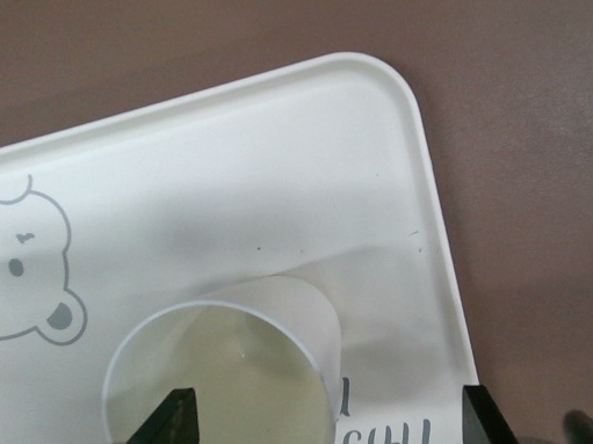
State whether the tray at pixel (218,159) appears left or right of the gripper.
I'd say left.
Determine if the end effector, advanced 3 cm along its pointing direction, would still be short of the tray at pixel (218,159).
yes
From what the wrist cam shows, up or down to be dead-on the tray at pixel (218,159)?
Direction: up.
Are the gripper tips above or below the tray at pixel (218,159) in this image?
In the image, the gripper tips are below the tray at pixel (218,159).
